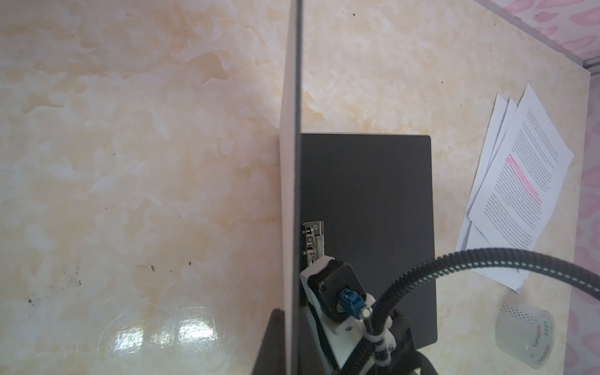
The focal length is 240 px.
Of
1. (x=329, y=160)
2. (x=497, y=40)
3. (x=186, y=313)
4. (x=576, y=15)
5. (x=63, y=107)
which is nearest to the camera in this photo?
(x=63, y=107)

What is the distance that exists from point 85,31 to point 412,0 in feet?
1.35

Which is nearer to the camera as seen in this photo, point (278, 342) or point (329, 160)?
point (278, 342)

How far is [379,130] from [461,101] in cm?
18.4

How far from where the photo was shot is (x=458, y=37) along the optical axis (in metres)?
0.41

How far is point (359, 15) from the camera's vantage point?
330mm

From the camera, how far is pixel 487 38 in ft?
1.47

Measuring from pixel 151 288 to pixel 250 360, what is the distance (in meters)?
0.14

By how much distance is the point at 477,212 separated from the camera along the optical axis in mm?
450

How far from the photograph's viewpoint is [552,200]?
553 mm

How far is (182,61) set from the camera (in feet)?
0.79

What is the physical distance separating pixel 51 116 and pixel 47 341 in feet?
0.61

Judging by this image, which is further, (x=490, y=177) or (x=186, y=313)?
(x=490, y=177)

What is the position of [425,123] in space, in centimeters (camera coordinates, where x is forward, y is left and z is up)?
(38.9, -19.3, 9.3)

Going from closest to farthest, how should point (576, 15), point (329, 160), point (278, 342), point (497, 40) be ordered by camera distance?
point (278, 342) < point (329, 160) < point (497, 40) < point (576, 15)

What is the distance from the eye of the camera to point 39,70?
195mm

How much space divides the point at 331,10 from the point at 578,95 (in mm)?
652

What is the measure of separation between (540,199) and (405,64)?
425 millimetres

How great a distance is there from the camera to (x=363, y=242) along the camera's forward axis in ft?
1.12

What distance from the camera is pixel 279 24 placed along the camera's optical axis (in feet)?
0.93

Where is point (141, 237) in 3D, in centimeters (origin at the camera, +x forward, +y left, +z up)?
(23.2, 15.5, -4.5)

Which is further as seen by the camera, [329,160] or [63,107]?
[329,160]

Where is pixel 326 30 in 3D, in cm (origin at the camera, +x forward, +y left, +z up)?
(31.1, -3.3, 18.6)
